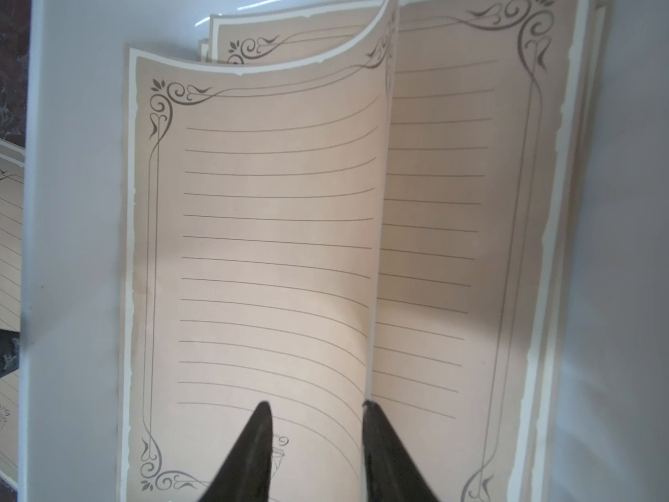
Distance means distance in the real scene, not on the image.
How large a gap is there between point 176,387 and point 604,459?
0.20 metres

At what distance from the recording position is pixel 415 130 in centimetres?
14.3

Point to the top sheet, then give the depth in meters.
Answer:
(261, 217), 0.164 meters

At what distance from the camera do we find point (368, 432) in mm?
84

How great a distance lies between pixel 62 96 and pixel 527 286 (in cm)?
22.6

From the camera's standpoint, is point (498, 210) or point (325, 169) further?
point (325, 169)

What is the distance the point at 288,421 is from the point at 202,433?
0.06 metres

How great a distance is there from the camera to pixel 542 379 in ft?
0.42

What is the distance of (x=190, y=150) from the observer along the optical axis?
0.16m

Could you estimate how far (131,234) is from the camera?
15.4cm

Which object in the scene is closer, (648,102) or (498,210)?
(648,102)

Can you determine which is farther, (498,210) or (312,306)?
(312,306)

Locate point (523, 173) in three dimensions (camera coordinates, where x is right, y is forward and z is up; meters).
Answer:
(0.083, 0.131, 0.032)

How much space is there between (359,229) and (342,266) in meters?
0.02

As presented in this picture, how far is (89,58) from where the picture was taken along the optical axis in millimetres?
130

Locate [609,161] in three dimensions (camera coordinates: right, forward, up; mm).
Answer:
(103, 114, 31)

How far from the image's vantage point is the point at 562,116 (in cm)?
12.5

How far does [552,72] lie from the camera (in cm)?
12.7
